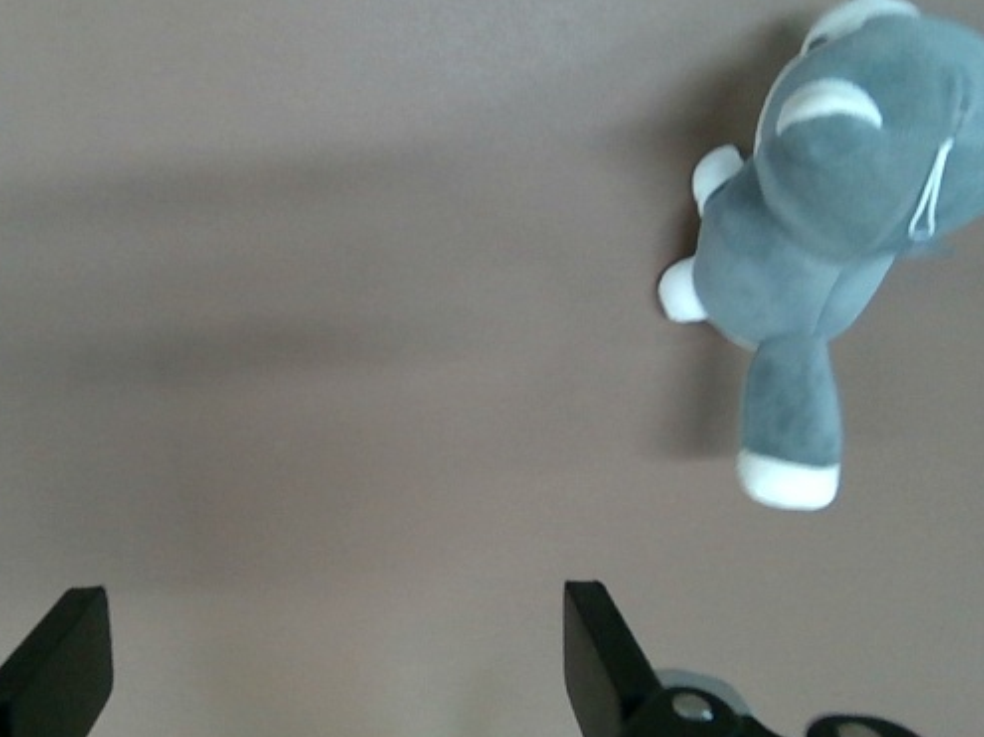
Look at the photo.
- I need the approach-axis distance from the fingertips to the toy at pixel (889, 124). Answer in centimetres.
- 17.9 centimetres
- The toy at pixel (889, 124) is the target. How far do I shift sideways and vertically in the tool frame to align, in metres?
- 0.229 metres right, 0.122 metres up
